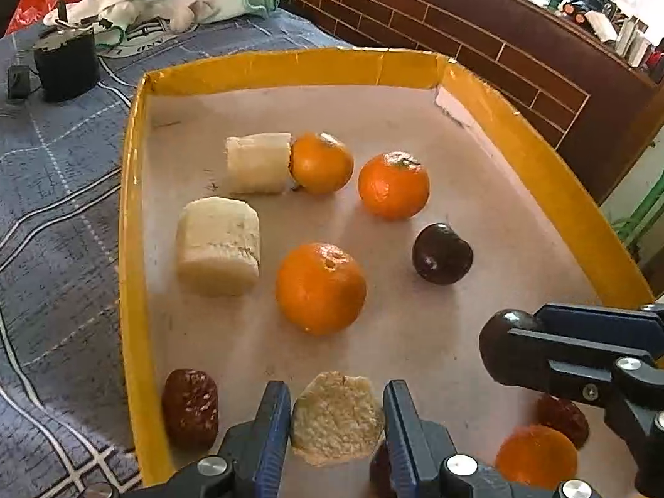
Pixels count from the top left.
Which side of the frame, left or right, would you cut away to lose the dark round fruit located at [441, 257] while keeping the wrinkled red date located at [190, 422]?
right
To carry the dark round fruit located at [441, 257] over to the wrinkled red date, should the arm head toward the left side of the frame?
yes
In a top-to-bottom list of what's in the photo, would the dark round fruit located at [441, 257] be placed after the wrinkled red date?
no
